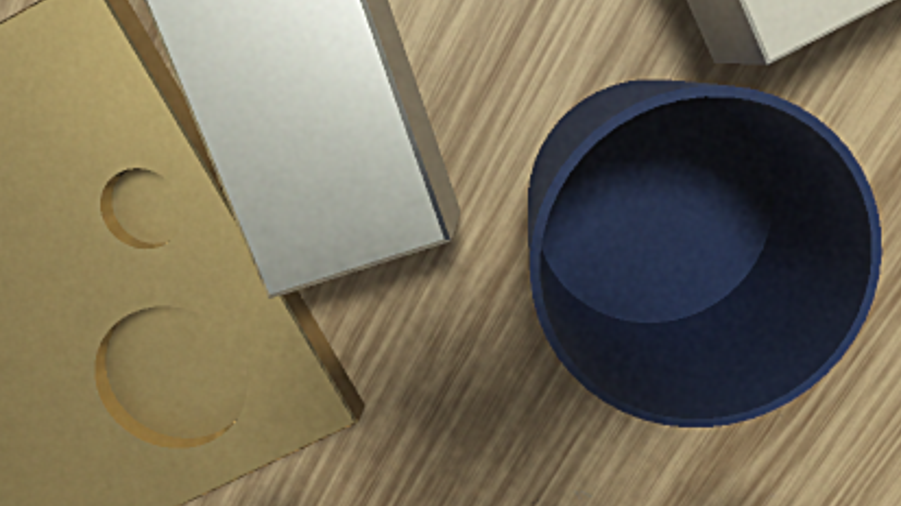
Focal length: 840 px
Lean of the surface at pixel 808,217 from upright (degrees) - 1°
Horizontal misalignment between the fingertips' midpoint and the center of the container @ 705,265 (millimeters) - 43mm
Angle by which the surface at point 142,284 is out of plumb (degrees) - 90°
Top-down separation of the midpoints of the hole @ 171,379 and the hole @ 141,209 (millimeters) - 32mm
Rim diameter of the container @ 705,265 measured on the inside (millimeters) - 43mm
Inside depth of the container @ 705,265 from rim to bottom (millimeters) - 41mm
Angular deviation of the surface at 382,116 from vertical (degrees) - 90°
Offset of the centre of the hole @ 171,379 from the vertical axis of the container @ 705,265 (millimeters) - 95mm
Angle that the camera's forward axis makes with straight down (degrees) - 14°
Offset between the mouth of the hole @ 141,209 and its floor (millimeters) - 5mm
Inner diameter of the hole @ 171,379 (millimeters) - 28mm
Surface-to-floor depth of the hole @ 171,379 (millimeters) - 4mm
